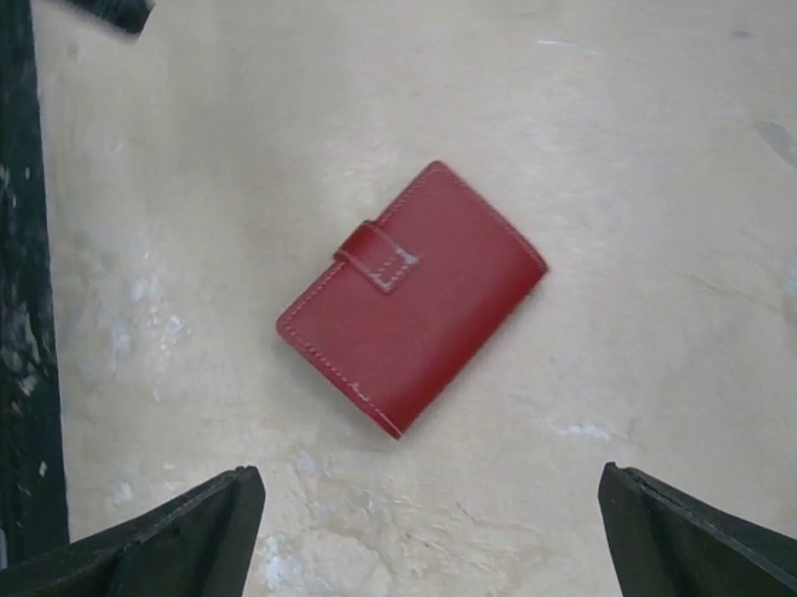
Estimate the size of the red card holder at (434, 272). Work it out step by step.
Real size ≈ 10.4 cm
Opposite edges: (333, 382), (492, 207)
Size in pixels = sqrt((492 - 333)^2 + (382 - 207)^2) = 236 px
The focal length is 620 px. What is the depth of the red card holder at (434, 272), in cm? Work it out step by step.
Distance = focal length * real size / size in pixels = 620 * 10.4 / 236 = 27.3 cm
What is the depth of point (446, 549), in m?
0.27
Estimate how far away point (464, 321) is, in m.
0.27
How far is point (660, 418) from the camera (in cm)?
29.1
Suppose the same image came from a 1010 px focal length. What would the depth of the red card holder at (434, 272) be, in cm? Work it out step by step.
Distance = focal length * real size / size in pixels = 1010 * 10.4 / 236 = 44.5 cm
